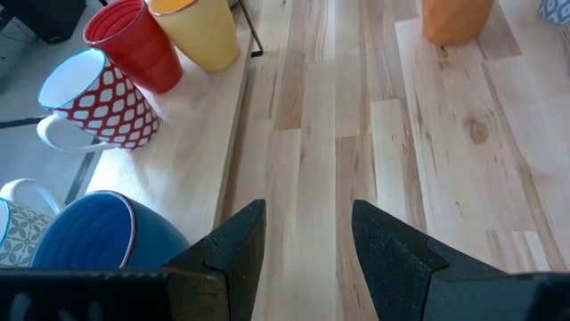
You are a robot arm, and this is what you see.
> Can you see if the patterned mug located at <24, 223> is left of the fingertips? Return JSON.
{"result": true}
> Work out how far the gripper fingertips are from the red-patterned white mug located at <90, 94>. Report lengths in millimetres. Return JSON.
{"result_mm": 292}
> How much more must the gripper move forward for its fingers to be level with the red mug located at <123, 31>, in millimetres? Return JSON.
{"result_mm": 258}
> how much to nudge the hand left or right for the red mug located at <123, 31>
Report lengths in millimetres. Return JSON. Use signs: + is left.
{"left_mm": 196}
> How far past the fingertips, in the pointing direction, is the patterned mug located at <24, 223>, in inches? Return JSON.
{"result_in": 4.2}
